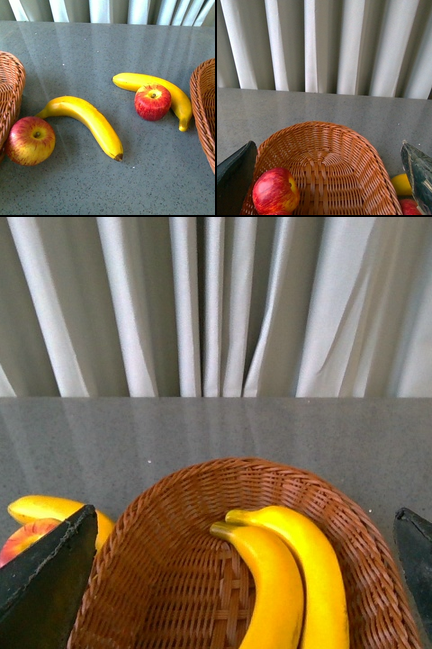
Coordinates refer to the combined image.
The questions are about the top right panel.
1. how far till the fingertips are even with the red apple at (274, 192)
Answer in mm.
80 mm
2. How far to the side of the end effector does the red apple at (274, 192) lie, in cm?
5.9 cm to the left
